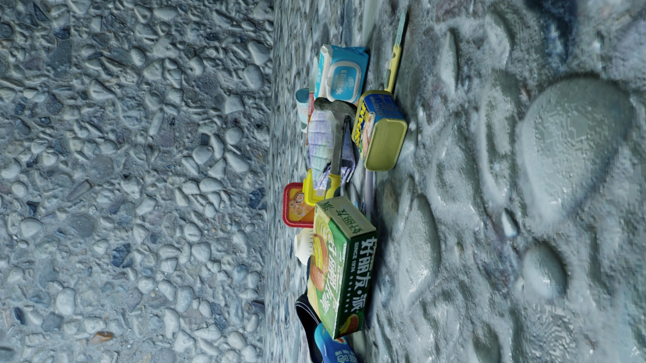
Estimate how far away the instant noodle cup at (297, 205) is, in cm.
122.0
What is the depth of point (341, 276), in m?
0.789
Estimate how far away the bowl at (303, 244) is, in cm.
126.5
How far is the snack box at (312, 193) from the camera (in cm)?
110.0
